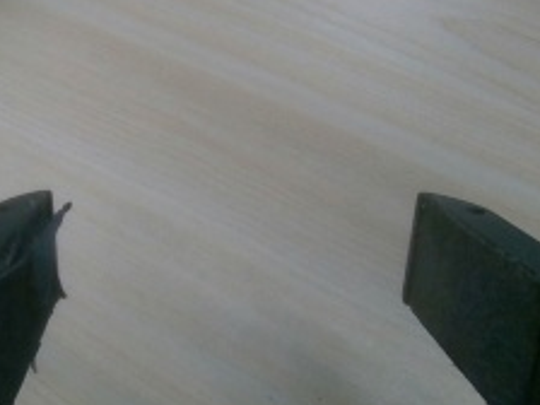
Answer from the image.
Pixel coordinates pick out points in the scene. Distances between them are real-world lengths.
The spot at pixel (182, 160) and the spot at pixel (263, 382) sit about 2.8 inches from each other.
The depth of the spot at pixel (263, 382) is 5.6 inches.
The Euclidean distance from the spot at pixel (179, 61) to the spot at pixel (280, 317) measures 3.9 inches.
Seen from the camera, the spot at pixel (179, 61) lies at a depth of 7.3 inches.
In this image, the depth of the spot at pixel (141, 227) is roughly 6.1 inches.
